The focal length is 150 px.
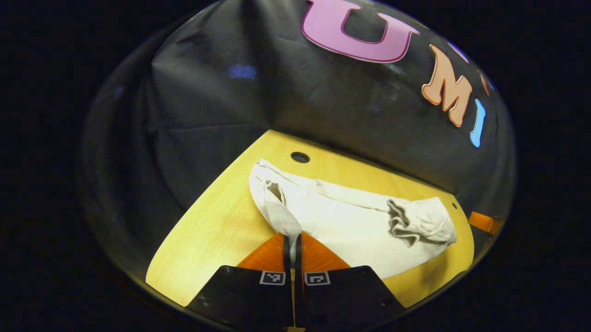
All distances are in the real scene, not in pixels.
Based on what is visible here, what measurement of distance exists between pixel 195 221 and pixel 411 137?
554 mm

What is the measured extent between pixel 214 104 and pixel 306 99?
26.0cm

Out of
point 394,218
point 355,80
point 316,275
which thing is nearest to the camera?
point 316,275

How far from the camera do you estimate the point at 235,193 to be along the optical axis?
0.226 m

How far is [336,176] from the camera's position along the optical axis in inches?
13.07

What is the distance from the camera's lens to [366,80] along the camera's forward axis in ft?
0.886

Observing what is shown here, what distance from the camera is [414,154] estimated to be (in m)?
0.362

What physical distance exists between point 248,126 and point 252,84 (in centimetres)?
15.2

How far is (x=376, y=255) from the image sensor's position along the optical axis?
15.5 centimetres

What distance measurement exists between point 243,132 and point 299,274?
0.460 meters

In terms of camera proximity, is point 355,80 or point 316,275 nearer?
point 316,275

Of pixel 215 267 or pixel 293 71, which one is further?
pixel 293 71

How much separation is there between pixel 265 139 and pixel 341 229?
1.076 feet

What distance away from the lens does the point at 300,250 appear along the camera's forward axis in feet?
0.334

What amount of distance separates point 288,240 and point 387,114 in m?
0.404

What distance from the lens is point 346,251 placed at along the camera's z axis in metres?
0.160

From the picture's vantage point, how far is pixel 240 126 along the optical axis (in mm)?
424

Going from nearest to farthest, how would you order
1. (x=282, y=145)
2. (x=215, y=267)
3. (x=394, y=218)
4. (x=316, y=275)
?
(x=316, y=275) < (x=215, y=267) < (x=394, y=218) < (x=282, y=145)

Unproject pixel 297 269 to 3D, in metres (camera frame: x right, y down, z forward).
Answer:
(0.002, 0.074, 0.075)

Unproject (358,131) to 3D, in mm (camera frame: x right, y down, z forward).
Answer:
(183, -121, 378)

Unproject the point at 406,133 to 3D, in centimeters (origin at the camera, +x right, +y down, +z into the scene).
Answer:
(32.6, -11.9, 33.0)

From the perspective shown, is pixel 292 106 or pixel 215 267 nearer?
pixel 215 267

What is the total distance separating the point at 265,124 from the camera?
46.4 cm
